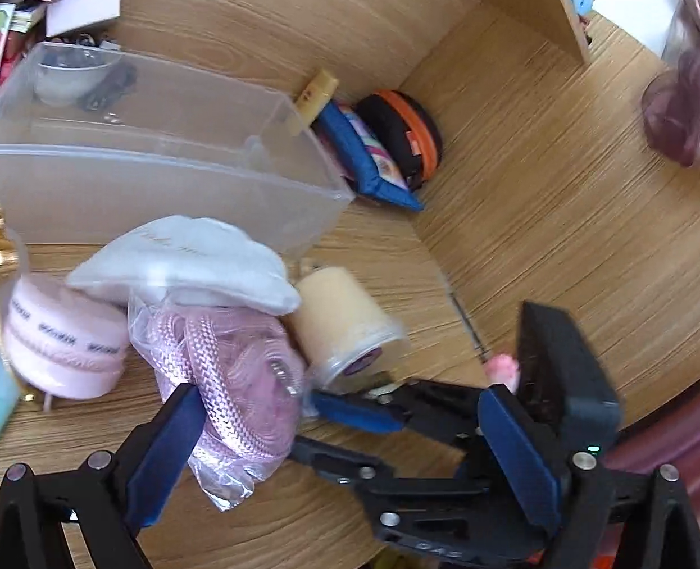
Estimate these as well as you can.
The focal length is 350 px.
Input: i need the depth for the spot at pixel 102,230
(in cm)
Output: I'd estimate 17.1 centimeters.
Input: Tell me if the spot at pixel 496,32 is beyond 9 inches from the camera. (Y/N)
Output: Y
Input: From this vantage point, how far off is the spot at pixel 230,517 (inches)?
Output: It's about 5.4 inches away.
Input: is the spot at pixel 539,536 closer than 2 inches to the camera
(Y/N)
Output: N
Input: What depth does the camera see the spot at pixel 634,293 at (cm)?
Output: Approximately 29.5 centimeters.
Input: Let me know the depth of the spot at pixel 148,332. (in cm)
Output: It's 11.9 centimeters away.
